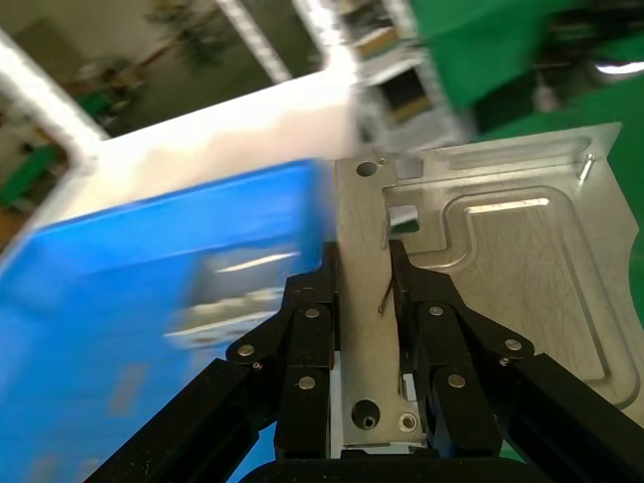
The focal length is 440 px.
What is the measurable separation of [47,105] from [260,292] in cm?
63.1

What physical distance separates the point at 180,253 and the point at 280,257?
128mm

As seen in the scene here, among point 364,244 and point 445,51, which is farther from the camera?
point 445,51

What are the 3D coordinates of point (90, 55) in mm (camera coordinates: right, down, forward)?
(-2462, -1974, 4706)

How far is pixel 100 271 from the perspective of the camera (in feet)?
1.575

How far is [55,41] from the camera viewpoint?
4.552 metres

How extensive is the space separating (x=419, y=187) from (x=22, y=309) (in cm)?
40.7

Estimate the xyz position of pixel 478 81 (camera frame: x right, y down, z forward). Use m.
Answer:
(0.473, -0.484, 1.310)

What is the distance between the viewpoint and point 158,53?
4734mm

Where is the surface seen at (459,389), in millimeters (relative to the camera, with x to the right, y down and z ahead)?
(29, 32, 92)

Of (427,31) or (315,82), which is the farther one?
(427,31)

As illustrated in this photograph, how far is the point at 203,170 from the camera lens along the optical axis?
63.1cm

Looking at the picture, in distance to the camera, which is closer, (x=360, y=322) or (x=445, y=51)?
(x=360, y=322)

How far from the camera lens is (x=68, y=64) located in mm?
4649

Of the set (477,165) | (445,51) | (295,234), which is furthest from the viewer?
(445,51)

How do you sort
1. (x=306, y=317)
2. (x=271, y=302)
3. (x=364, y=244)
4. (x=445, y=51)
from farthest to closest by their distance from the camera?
(x=445, y=51) → (x=271, y=302) → (x=364, y=244) → (x=306, y=317)

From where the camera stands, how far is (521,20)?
3.843ft

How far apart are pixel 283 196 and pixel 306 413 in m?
0.331

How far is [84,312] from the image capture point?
0.437 metres

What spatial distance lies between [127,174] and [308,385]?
0.712 meters

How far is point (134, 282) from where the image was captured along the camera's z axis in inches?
17.59

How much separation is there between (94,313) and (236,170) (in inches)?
10.14

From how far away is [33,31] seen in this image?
174.89 inches
